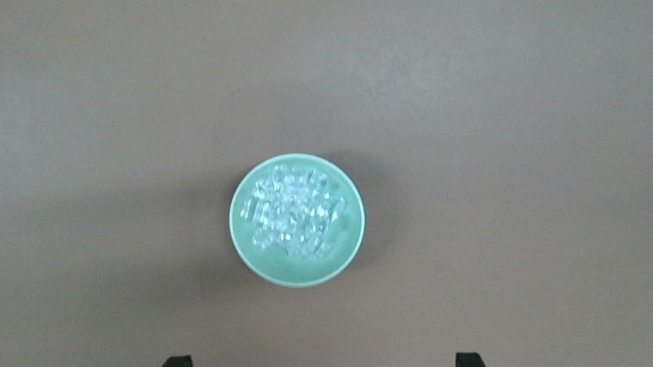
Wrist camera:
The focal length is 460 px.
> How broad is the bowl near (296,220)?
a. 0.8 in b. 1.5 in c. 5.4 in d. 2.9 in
c
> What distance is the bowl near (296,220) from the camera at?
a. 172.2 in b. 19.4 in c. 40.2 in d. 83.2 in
b
